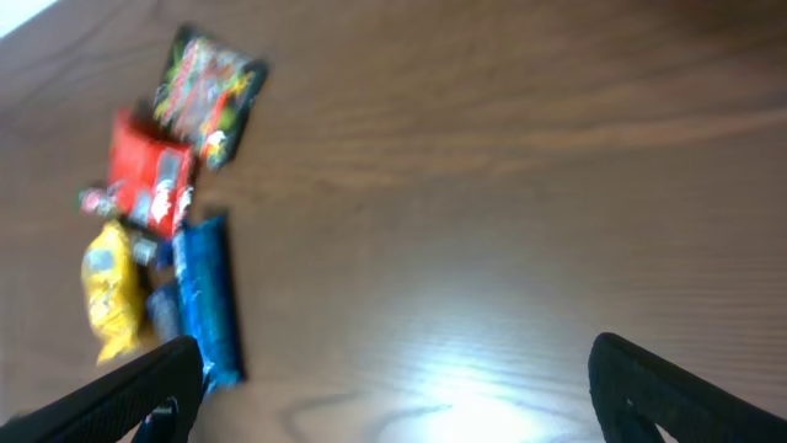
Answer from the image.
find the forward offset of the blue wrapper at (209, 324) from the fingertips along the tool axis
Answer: 24.7 centimetres.
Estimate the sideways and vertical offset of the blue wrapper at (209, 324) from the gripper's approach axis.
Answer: You'd move 18.3 centimetres to the left and 19.1 centimetres down.
